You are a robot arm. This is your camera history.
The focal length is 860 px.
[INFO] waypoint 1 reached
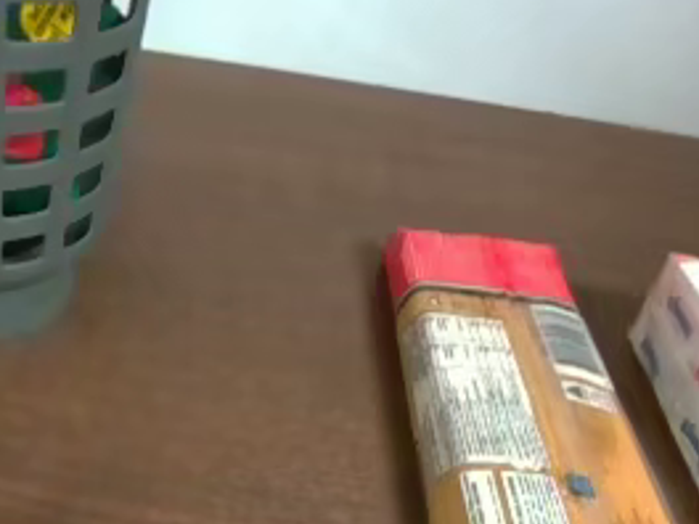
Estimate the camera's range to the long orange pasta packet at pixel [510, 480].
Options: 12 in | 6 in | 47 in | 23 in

12 in

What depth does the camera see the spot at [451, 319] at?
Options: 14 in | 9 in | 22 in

14 in

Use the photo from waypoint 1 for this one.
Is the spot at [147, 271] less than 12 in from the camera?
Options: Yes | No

No

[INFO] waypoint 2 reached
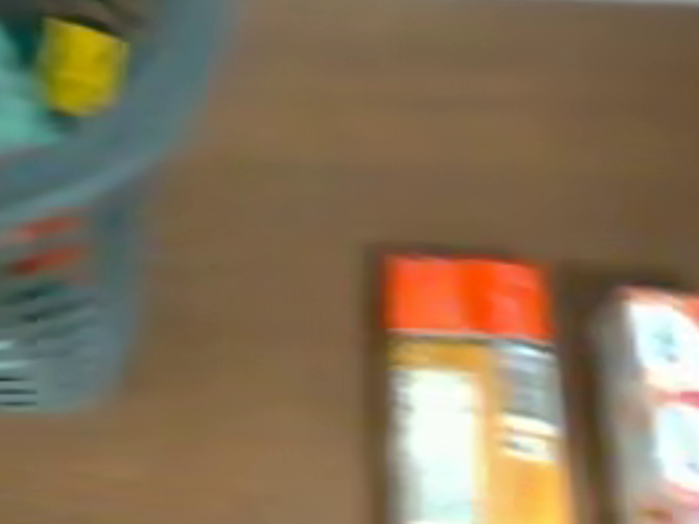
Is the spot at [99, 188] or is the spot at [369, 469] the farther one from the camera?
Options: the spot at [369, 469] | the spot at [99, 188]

the spot at [369, 469]

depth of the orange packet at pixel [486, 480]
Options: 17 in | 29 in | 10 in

17 in

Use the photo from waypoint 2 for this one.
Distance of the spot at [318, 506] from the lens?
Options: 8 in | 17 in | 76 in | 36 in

17 in

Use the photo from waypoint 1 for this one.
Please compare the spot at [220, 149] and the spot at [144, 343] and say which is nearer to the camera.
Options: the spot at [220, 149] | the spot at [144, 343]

the spot at [144, 343]

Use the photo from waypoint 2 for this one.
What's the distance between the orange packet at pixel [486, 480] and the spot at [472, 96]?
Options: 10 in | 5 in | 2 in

10 in

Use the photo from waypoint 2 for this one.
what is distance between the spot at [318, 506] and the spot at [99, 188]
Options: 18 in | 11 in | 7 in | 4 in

11 in

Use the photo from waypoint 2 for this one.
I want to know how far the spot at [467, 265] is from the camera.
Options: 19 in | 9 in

19 in

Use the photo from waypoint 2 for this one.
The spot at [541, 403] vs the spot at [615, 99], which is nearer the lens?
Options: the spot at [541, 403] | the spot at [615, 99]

the spot at [541, 403]

